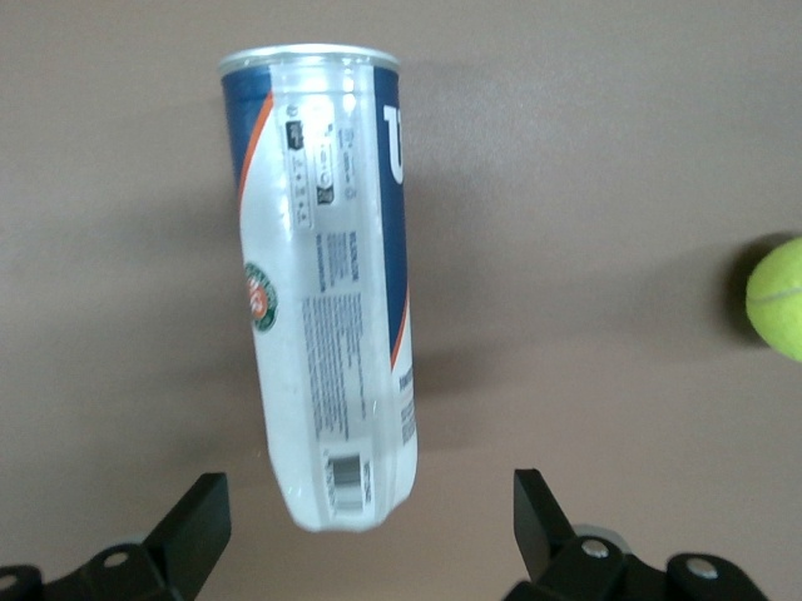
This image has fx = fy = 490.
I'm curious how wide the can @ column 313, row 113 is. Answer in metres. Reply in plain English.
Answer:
Width-wise, the can @ column 313, row 113 comes in at 0.068 m.
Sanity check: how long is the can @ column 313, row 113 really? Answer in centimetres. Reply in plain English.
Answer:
Taking its longest dimension, the can @ column 313, row 113 measures about 20.7 cm.
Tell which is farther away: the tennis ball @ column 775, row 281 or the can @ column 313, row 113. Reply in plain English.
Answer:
Between the tennis ball @ column 775, row 281 and the can @ column 313, row 113, the greater distance from the camera belongs to the tennis ball.
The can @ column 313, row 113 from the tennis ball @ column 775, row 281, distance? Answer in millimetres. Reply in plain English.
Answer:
A straight line from the can @ column 313, row 113 to the tennis ball @ column 775, row 281 would be 232 mm long.
